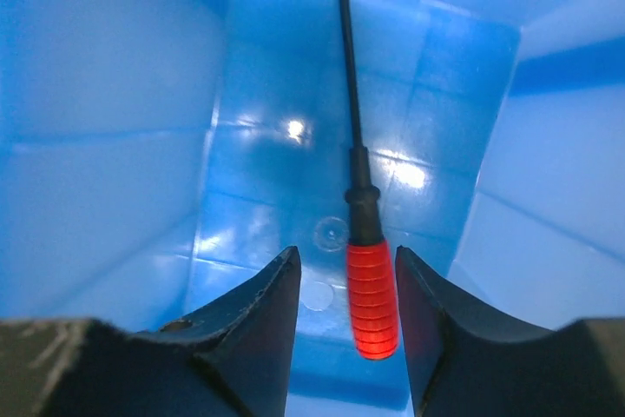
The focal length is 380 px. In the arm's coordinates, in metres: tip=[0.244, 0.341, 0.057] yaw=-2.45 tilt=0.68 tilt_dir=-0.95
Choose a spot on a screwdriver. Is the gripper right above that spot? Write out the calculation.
Screwdriver: pixel (371, 287)
Going straight down, the gripper lands at: (347, 236)
Gap right in the picture ~ 0.010 m
Gap up in the picture ~ -0.020 m
Picture right, in the arm's axes = (cos(yaw), sin(yaw)) = (cos(-2.45), sin(-2.45)) = (-0.770, -0.638)
Picture up, in the arm's axes = (-sin(yaw), cos(yaw)) = (0.638, -0.770)
Move = gap right * picture right + gap up * picture up = 0.010 * (-0.770, -0.638) + (-0.020) * (0.638, -0.770) = (-0.020, 0.009) m
New position = tip + move = (0.244, 0.341) + (-0.020, 0.009) = (0.224, 0.350) m
Distance to move = sqrt((-0.020)**2 + 0.009**2) = 0.022 m
Lined up (within 0.02 m)? 0.022 >= 0.02, so no
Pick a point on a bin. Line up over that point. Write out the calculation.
Bin: pixel (167, 121)
Going straight down, the gripper lands at: (347, 236)
Gap right in the picture ~ -0.061 m
Gap up in the picture ~ 0.053 m
Picture right, in the arm's axes = (cos(yaw), sin(yaw)) = (cos(-2.45), sin(-2.45)) = (-0.770, -0.638)
Picture up, in the arm's axes = (-sin(yaw), cos(yaw)) = (0.638, -0.770)
Move = gap right * picture right + gap up * picture up = -0.061 * (-0.770, -0.638) + 0.053 * (0.638, -0.770) = (0.081, -0.002) m
New position = tip + move = (0.244, 0.341) + (0.081, -0.002) = (0.325, 0.339) m
Distance to move = sqrt(0.081**2 + (-0.002)**2) = 0.081 m
Lined up before moving (within 0.02 m)? 0.081 >= 0.02, so no
